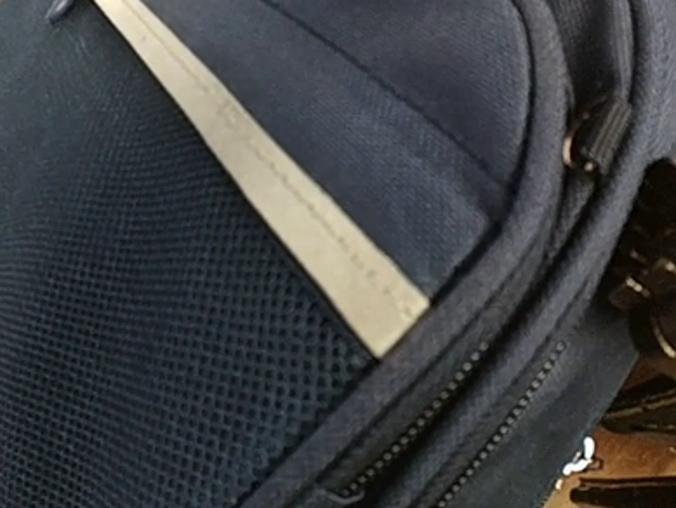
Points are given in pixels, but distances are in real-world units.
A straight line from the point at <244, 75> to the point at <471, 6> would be four centimetres long.
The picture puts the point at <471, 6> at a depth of nine centimetres.
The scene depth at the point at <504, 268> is eight centimetres.
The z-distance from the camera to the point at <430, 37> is nine centimetres.
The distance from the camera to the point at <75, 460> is ten centimetres.
